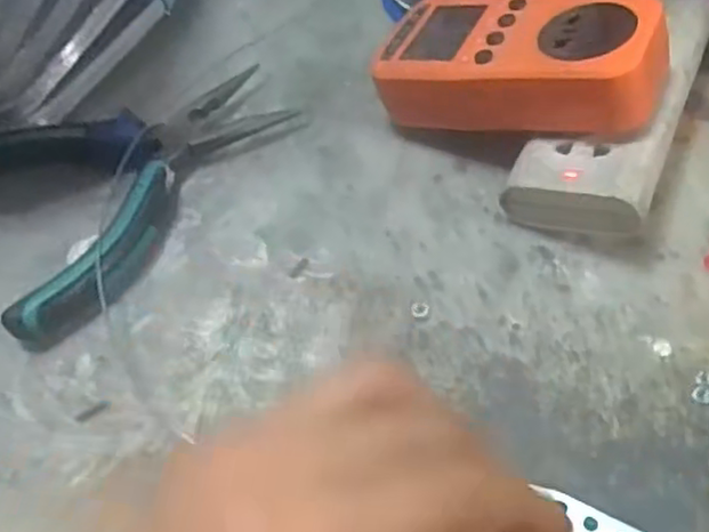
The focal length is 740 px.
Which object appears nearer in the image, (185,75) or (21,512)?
(21,512)

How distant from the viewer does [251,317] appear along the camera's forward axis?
0.312 m

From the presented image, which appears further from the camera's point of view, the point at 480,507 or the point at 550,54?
the point at 550,54

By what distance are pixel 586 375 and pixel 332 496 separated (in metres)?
0.160

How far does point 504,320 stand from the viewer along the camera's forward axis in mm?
298

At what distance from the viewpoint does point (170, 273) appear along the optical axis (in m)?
0.327

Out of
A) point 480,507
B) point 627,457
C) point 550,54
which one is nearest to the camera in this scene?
point 480,507

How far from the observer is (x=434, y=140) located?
35.7 cm

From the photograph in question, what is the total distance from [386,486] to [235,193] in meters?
0.221

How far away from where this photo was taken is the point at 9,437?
294mm

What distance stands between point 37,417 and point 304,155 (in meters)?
0.152

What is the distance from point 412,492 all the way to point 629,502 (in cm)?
13.8

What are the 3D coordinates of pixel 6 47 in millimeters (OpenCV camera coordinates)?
(-142, -93, 346)

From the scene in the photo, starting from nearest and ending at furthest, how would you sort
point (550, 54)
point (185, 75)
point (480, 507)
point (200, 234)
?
point (480, 507), point (550, 54), point (200, 234), point (185, 75)

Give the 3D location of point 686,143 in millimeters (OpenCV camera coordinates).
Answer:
(164, -61, 342)

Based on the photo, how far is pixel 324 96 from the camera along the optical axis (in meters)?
0.383

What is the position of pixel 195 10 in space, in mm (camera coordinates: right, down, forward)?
(-84, -141, 429)

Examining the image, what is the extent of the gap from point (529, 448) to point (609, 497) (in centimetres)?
3.3

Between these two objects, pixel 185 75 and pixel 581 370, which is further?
pixel 185 75

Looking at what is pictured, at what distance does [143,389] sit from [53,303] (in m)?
0.047

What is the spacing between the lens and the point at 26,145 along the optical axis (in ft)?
1.167

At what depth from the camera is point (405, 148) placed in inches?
14.09

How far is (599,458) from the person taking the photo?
263mm
